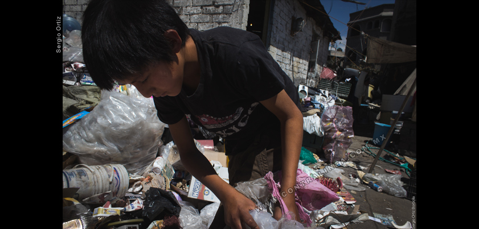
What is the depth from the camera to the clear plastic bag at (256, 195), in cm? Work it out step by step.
Edge pixels: (236, 184), (273, 214)
Physical span across the line of sight ~ 22.8 cm
Span in the image = sqrt((273 - 236)**2 + (214 - 184)**2) = 48 px
Focal length ~ 210 px
Depth = focal length * physical span / span in the image = 210 * 22.8 / 48 = 99.8 cm
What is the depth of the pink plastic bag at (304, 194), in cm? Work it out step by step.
Edge pixels: (267, 173), (320, 209)
Physical span across the line of sight ~ 33.0 cm
Span in the image = sqrt((320 - 267)**2 + (209 - 173)**2) = 64 px
Depth = focal length * physical span / span in the image = 210 * 33.0 / 64 = 108.3 cm
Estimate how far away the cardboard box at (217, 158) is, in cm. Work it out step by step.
Edge pixels: (204, 154), (227, 159)
Physical span across the line of sight ~ 35.0 cm
Span in the image = sqrt((227 - 204)**2 + (159 - 154)**2) = 24 px
Depth = focal length * physical span / span in the image = 210 * 35.0 / 24 = 306.2 cm
